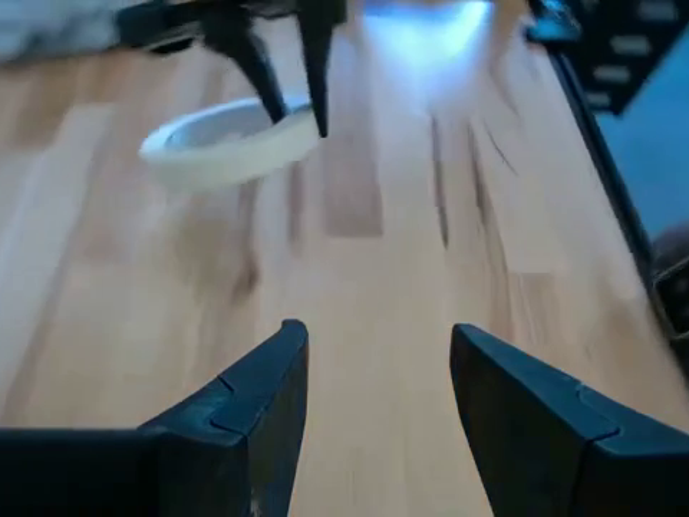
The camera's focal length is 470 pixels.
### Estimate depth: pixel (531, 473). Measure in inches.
2.7 in

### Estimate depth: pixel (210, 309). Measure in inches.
12.0 in

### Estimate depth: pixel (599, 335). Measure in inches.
12.5 in

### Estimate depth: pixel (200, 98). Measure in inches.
16.1 in

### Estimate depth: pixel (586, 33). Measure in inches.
22.8 in

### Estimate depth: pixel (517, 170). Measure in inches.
15.3 in

